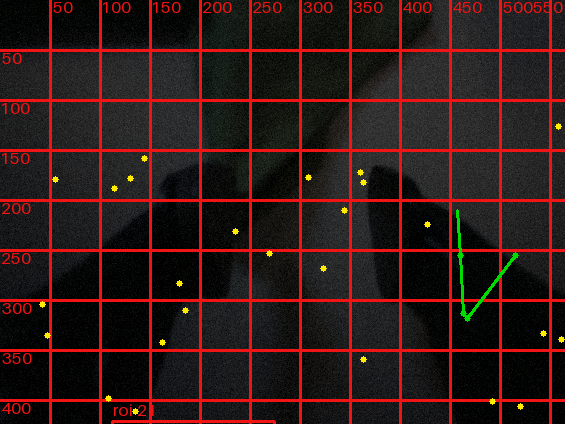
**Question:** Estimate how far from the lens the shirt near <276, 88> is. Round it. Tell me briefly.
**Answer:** It's 7 inches away.

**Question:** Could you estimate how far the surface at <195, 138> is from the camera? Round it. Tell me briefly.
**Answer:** The surface at <195, 138> sits about 6 inches away.

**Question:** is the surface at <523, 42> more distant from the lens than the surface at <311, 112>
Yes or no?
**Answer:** Yes.

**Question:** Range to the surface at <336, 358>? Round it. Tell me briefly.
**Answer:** Close to 6 inches.

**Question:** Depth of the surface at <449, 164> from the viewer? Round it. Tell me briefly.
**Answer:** The surface at <449, 164> sits about 7 inches away.

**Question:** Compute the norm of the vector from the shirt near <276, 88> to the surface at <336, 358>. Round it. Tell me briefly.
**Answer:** 5 inches

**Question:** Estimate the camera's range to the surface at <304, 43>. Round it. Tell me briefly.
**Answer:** The depth is 7 inches.

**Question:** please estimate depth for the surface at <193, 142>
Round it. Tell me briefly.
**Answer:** The surface at <193, 142> sits about 6 inches away.

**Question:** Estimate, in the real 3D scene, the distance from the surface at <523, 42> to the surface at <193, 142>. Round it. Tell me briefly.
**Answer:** About 9 inches.

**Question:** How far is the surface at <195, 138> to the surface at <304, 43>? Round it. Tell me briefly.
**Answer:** It comes to 3 inches.

